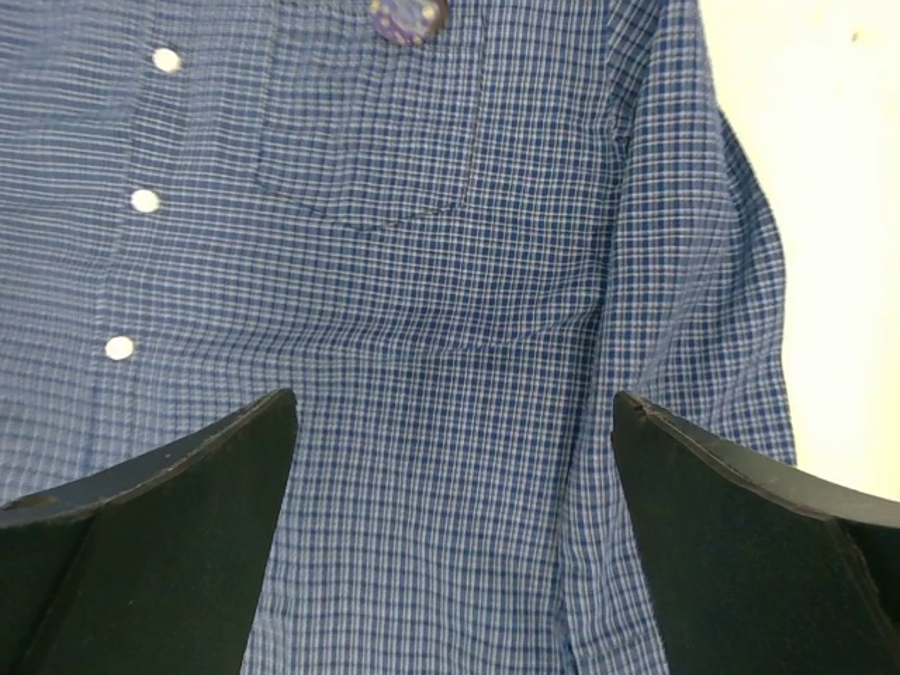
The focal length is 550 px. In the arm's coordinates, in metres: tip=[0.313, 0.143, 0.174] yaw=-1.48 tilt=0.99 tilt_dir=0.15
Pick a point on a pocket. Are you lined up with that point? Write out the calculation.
Pocket: pixel (374, 132)
Spot straight below the gripper: (482, 398)
Error right in the picture ≈ -0.056 m
Error up in the picture ≈ 0.146 m
Picture right, in the arm's axes = (cos(yaw), sin(yaw)) = (cos(-1.48), sin(-1.48)) = (0.091, -0.996)
Picture up, in the arm's axes = (-sin(yaw), cos(yaw)) = (0.996, 0.091)
Move = error right × picture right + error up × picture up = -0.056 × (0.091, -0.996) + 0.146 × (0.996, 0.091) = (0.140, 0.069) m
New position = tip + move = (0.313, 0.143) + (0.140, 0.069) = (0.453, 0.212) m
Distance to move = √(0.140² + 0.069²) = 0.156 m
Lined up (within 0.02 m)? 0.156 ≥ 0.02, so no
